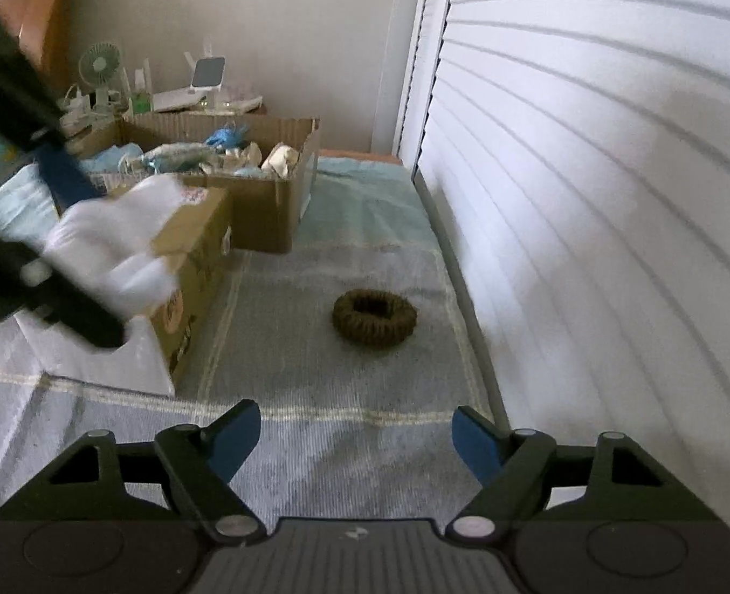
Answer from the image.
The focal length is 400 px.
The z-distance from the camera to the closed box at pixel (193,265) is 20.1 centimetres.
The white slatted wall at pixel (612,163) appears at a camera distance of 13.9 centimetres.
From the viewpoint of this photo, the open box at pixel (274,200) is 26.8 centimetres away.
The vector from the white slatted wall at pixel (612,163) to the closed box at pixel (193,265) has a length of 20.9 centimetres.
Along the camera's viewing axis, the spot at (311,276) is 27.1 centimetres out.
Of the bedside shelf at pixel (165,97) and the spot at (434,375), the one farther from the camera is the bedside shelf at pixel (165,97).
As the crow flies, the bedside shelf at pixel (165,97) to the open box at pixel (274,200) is 77.3 centimetres.
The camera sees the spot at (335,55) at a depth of 84.4 centimetres.
